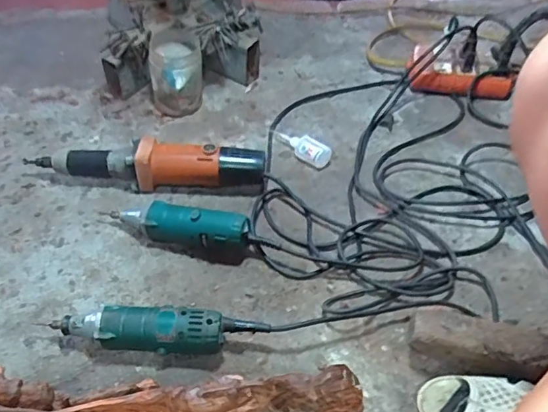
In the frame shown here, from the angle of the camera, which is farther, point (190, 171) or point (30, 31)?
point (30, 31)

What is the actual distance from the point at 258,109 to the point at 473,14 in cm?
57.0

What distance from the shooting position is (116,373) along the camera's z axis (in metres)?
0.566

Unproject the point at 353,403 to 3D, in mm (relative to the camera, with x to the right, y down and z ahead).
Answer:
(66, 167, 426)

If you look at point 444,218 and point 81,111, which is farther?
point 81,111

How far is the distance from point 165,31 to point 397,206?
1.800 ft

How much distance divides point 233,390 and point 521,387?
33.5cm

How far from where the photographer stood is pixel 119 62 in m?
0.950

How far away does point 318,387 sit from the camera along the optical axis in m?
0.428

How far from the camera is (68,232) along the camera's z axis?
73.0cm

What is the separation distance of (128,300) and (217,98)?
0.496 m

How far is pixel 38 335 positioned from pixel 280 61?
0.738m

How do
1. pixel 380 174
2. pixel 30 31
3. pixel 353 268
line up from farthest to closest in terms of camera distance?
pixel 30 31 → pixel 380 174 → pixel 353 268

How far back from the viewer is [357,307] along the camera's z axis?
65.2 centimetres

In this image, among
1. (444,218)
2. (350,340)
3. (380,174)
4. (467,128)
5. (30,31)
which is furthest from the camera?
(30,31)

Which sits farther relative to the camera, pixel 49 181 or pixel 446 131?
pixel 446 131

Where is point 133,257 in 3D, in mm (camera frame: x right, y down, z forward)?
(-202, 73, 709)

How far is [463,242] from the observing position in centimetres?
74.7

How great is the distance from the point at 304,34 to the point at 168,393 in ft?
3.107

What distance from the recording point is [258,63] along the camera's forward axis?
41.12 inches

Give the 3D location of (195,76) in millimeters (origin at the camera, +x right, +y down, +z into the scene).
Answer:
(-150, -240, 977)

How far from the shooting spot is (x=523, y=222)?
77.6 cm

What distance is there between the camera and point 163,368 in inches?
22.67
